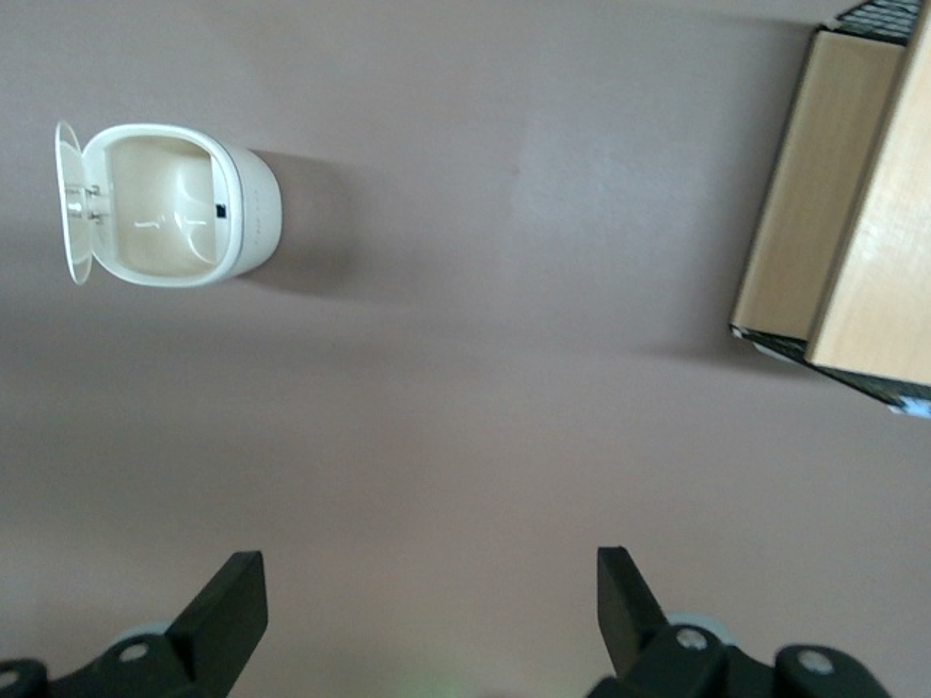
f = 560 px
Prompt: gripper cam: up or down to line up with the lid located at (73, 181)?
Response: Up.

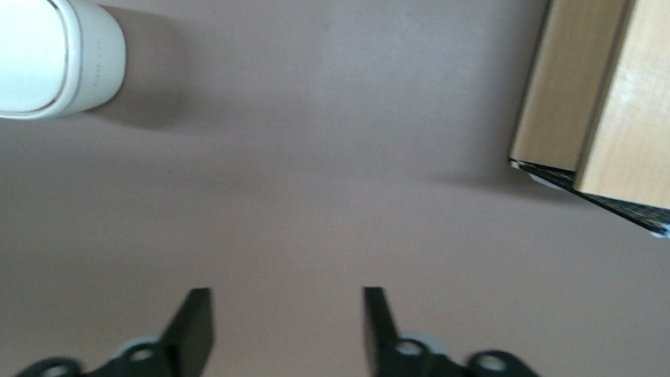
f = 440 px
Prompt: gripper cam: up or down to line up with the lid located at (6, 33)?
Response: Up.

